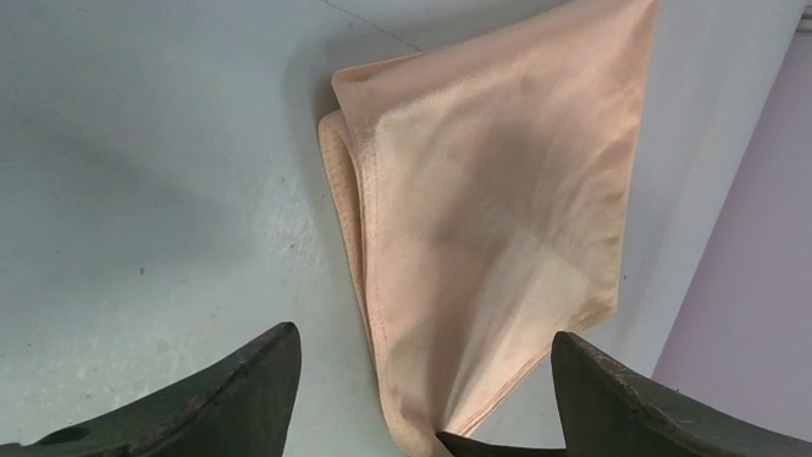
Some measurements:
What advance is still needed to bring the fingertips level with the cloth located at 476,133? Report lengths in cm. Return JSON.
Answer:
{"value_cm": 12}
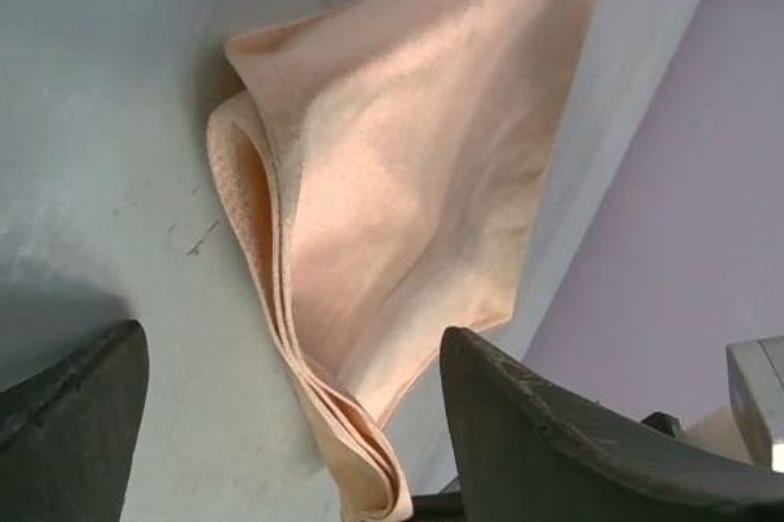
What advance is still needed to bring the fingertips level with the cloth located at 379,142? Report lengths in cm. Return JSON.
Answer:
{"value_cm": 7}
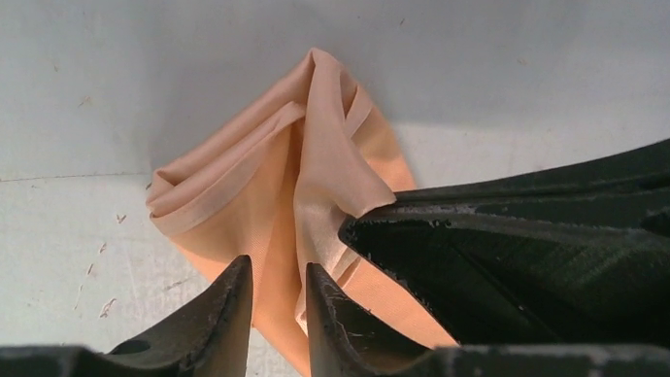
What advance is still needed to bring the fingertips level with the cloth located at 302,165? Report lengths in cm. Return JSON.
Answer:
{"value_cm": 2}
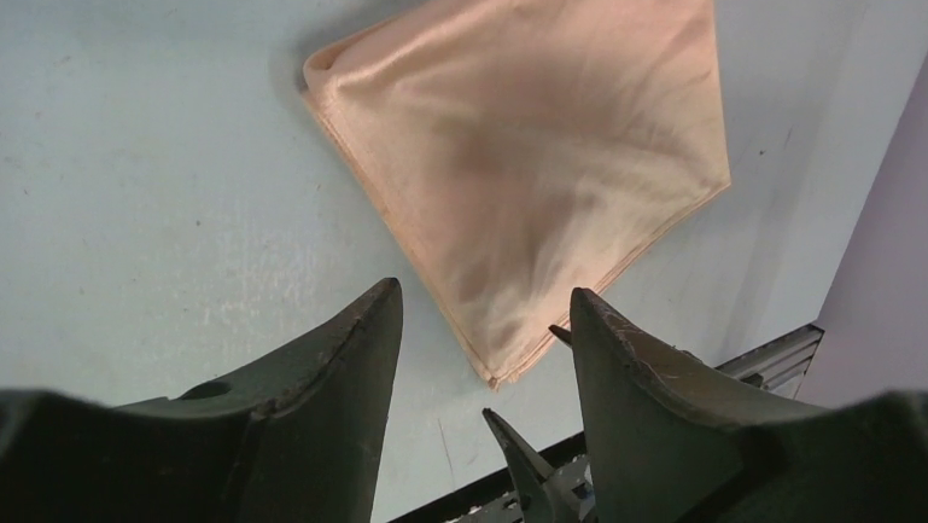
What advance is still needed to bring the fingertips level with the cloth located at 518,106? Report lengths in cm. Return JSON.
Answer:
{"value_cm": 15}
